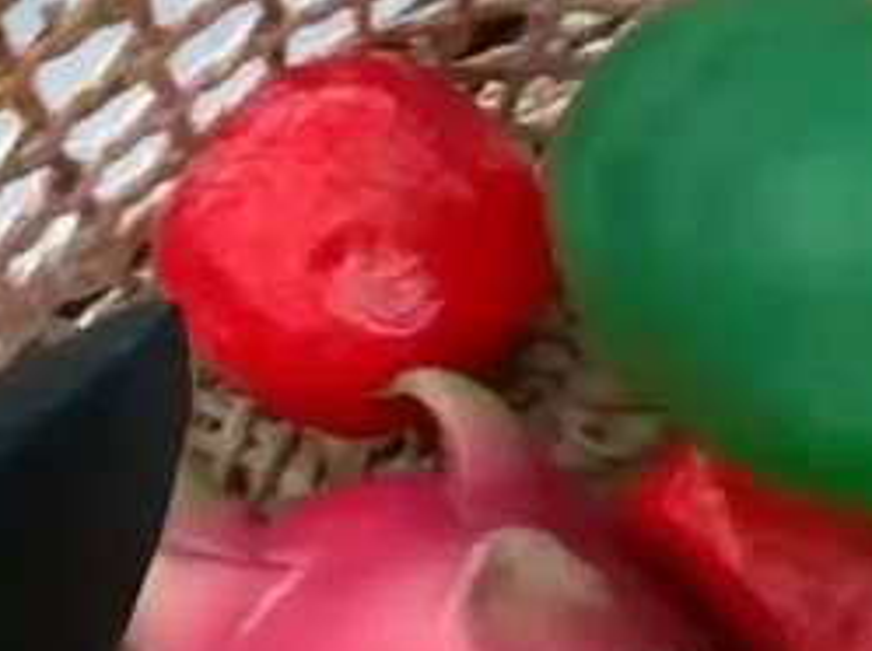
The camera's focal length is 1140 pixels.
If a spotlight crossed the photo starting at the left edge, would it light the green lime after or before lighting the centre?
after

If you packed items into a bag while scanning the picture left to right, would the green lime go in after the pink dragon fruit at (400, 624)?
yes

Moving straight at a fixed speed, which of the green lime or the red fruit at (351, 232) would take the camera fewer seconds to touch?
the green lime

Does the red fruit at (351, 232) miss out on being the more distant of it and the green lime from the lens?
no

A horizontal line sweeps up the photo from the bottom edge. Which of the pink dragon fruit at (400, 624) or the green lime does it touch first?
the pink dragon fruit

